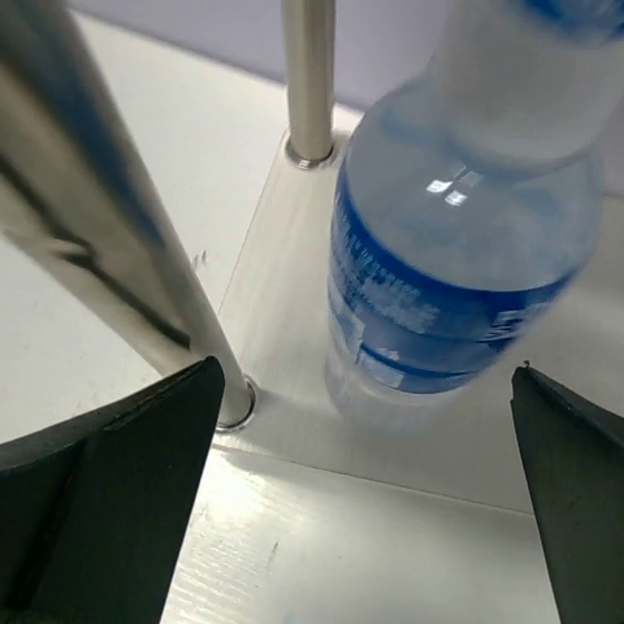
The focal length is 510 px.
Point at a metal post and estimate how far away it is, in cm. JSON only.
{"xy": [307, 18], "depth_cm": 21.0}
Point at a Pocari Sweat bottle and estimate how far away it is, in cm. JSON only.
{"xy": [467, 217], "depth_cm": 9.9}
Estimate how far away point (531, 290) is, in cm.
10.3
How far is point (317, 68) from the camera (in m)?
0.24
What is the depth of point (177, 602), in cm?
26.5
